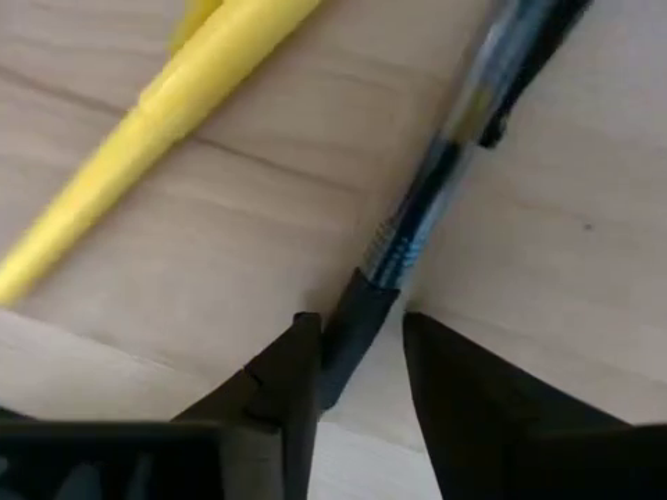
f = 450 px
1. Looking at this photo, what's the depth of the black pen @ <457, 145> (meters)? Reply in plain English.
About 0.079 metres.
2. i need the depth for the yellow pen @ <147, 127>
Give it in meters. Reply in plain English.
Roughly 0.082 metres from the viewpoint.
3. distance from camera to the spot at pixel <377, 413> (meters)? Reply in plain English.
About 0.111 metres from the camera.
